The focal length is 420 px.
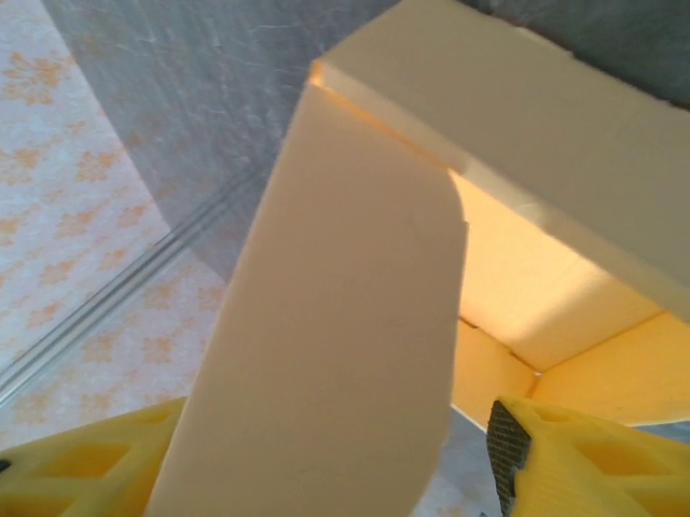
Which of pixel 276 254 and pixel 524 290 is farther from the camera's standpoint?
pixel 524 290

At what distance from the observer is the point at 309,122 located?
75mm

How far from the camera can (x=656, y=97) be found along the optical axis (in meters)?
0.089

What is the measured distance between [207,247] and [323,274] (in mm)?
551

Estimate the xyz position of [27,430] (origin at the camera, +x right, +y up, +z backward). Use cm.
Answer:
(-49.6, -27.0, -64.3)

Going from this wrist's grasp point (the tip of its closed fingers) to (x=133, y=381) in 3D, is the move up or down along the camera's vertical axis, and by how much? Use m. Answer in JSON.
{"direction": "down", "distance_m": 0.175}

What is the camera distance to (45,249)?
0.525 meters

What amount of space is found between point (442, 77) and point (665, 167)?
0.145 ft

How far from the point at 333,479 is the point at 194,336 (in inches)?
28.81

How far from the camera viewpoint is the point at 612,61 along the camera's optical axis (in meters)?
0.089

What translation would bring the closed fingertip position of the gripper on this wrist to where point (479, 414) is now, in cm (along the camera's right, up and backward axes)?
(5.8, -3.7, -9.6)

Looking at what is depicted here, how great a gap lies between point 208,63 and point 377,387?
19.8cm

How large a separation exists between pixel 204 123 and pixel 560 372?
0.243 meters

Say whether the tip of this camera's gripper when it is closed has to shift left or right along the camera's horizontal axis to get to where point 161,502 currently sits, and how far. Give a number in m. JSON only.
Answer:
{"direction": "left", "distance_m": 0.026}

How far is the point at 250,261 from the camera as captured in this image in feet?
0.216

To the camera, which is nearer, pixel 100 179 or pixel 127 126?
pixel 127 126

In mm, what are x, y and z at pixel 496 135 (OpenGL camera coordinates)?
(26, 21, -75)

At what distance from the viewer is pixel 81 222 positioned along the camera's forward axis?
54.2cm

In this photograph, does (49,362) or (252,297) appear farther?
(49,362)

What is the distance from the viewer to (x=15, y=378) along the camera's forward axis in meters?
0.645

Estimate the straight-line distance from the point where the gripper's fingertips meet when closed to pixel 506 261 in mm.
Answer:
90

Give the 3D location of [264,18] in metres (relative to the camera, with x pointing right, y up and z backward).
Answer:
(-0.031, 0.088, -0.155)

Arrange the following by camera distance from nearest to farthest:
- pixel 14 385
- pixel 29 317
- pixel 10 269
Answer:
pixel 10 269
pixel 29 317
pixel 14 385

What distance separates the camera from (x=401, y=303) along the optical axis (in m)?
0.068

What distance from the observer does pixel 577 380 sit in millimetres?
161

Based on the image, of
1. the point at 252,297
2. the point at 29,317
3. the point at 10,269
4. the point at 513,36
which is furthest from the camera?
the point at 29,317

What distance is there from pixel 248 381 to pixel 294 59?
0.448 feet
